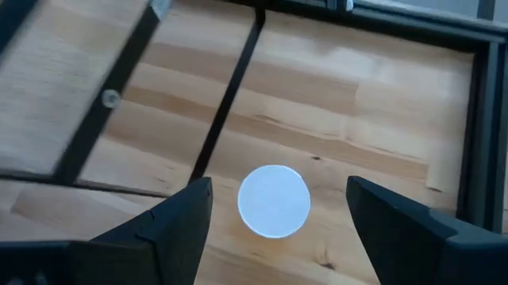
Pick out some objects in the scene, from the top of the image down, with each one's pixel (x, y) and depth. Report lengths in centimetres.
white round lid: [274, 200], 15.5 cm
black metal frame: [479, 202], 19.5 cm

